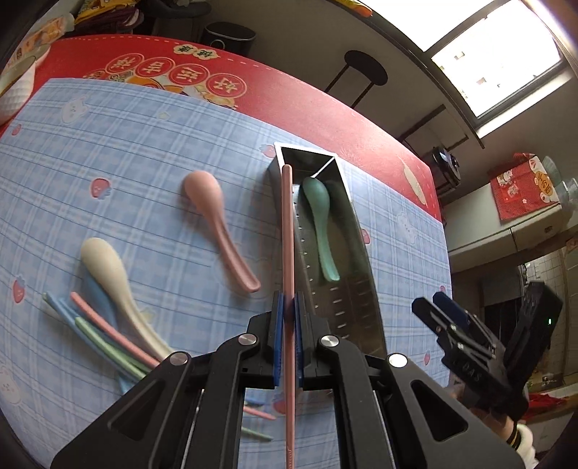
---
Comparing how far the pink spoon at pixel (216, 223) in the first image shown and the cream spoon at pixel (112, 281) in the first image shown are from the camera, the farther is the pink spoon.
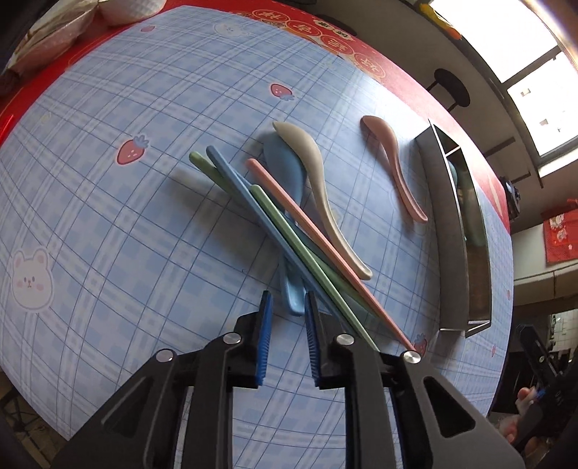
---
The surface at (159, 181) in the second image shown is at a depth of 5 inches.
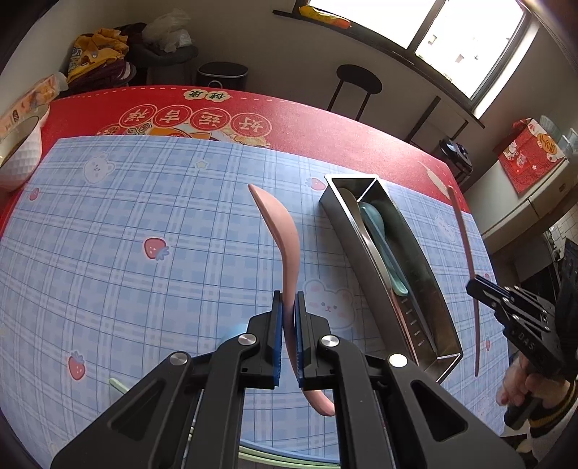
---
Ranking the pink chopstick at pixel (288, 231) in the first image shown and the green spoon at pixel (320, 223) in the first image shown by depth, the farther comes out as the green spoon.
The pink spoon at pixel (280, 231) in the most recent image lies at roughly 4 inches from the camera.
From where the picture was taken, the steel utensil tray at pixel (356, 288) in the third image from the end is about 10 inches away.
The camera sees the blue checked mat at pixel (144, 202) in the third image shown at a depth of 9 inches.
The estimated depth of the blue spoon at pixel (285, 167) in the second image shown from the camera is 6 inches.
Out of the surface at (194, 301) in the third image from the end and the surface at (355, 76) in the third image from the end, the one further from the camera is the surface at (355, 76) in the third image from the end.
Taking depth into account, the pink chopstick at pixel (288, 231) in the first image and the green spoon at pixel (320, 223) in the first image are 6 inches apart.
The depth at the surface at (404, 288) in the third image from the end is 13 inches.
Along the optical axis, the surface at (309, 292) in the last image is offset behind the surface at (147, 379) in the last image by 7 inches.
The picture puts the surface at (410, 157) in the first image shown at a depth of 20 inches.
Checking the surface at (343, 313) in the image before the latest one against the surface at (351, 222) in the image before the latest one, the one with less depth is the surface at (343, 313) in the image before the latest one.
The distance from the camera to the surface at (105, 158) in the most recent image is 9 inches.
